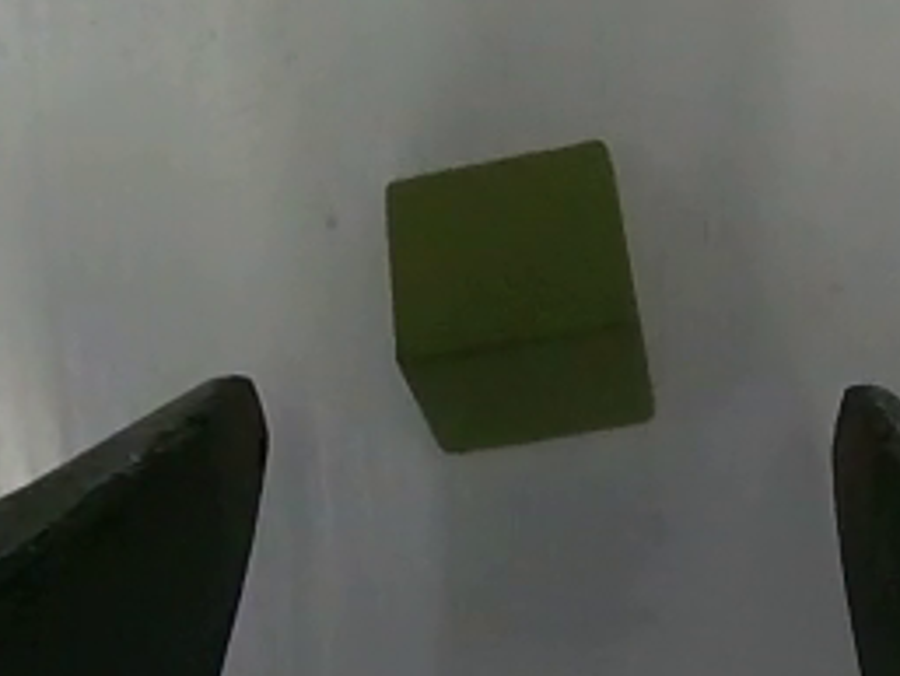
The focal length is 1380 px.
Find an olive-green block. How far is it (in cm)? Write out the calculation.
Position in the image: (513, 274)
Edge pixels: (489, 167), (536, 440)
Size in pixels = sqrt((536 - 489)^2 + (440 - 167)^2) = 277 px
Actual size: about 3.7 cm
Depth = focal length * actual size / size in pixels = 1380 * 3.7 / 277 = 18.4 cm
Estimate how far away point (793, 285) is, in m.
0.181
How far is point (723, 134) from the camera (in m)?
0.177
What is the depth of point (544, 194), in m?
0.174
